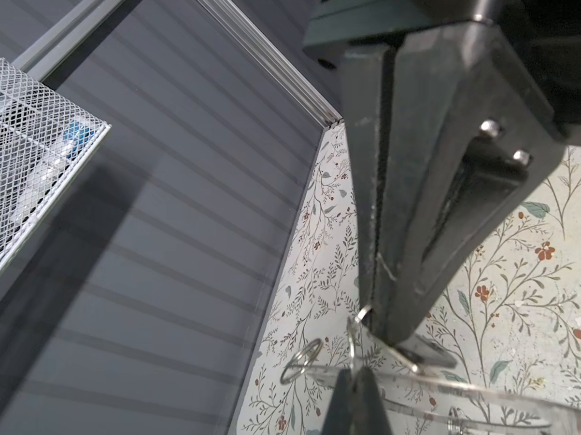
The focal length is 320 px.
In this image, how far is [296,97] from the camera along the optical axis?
0.809m

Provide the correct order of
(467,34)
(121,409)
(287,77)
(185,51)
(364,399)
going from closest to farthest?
(467,34)
(364,399)
(121,409)
(185,51)
(287,77)

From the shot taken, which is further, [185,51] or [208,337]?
[185,51]

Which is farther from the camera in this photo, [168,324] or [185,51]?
[185,51]

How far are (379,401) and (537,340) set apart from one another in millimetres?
286

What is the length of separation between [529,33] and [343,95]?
0.049 m

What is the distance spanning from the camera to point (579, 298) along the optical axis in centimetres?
25.3

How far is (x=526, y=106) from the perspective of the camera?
71mm

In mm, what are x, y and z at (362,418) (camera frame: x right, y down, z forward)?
(17, 42, 74)

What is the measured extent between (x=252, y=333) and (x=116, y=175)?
338 mm

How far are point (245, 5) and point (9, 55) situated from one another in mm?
391

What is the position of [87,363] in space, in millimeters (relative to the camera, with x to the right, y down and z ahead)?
(-255, 176, 496)

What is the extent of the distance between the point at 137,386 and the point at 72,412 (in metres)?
0.071

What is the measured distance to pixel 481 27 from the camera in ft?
0.188

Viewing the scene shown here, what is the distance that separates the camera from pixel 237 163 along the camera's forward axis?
0.680 m

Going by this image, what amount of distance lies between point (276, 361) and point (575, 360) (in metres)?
0.408

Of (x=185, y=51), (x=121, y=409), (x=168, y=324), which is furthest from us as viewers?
(x=185, y=51)

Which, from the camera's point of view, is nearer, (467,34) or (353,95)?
(467,34)

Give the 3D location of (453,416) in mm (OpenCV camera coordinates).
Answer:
(158, 180, 297)

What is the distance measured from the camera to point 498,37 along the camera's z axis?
0.190ft

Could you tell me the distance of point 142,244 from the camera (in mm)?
557

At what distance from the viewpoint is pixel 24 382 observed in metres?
0.460

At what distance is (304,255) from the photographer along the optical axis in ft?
2.033
